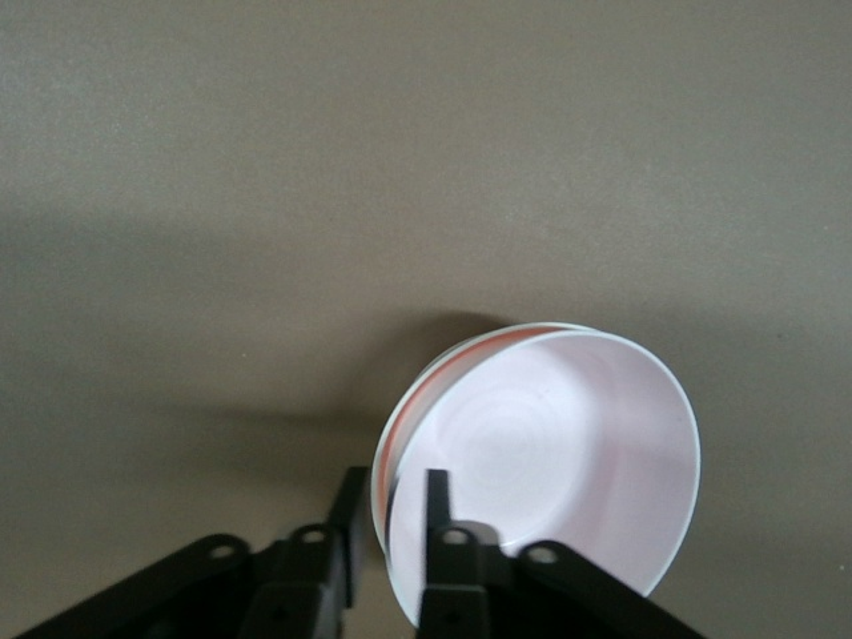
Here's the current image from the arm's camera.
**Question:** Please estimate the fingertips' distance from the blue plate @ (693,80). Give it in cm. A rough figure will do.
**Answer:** Not in this picture.

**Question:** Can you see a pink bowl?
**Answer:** Yep.

